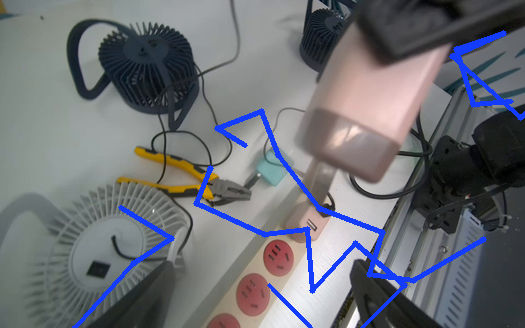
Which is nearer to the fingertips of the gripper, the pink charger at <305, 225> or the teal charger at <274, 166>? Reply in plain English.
I'd say the pink charger.
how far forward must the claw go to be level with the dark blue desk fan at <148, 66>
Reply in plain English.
225 mm ahead.
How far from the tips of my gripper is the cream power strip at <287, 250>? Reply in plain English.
About 141 mm straight-line.
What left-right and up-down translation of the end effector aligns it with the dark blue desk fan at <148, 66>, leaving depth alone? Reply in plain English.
You'd go 159 mm left and 86 mm up.
